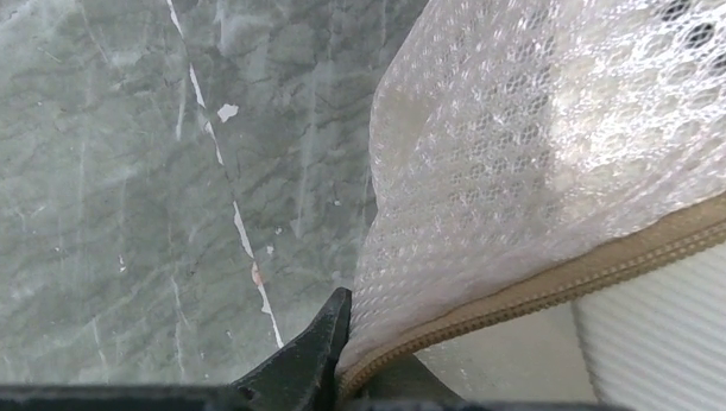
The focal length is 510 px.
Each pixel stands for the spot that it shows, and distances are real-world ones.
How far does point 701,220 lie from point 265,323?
0.608ft

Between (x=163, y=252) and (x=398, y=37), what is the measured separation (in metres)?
0.141

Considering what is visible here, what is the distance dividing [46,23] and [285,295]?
14.0cm

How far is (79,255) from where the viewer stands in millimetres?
201

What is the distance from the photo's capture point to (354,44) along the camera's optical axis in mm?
236

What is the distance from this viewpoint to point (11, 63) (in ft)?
0.644

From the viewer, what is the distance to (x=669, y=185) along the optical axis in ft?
0.227

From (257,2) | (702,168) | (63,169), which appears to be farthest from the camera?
(257,2)

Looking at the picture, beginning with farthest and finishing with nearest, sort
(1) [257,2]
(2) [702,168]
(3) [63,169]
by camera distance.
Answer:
(1) [257,2] → (3) [63,169] → (2) [702,168]

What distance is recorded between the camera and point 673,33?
7.4 cm

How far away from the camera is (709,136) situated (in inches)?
2.72

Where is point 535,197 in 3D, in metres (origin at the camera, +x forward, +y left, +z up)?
(0.084, -0.028, 0.001)

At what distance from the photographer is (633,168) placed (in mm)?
75

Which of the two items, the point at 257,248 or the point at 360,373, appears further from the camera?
the point at 257,248

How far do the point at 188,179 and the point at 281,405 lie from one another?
0.529 ft

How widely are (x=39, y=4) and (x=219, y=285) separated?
126mm

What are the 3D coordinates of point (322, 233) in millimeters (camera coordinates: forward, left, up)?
(229, 18, -13)

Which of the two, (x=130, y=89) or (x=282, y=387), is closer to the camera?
(x=282, y=387)

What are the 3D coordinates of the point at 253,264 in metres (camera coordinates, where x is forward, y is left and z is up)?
(0.220, 0.047, -0.025)

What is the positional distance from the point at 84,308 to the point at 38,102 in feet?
0.263

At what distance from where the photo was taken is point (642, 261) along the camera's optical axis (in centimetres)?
6.8

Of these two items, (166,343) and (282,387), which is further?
(166,343)

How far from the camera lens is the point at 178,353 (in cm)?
21.0
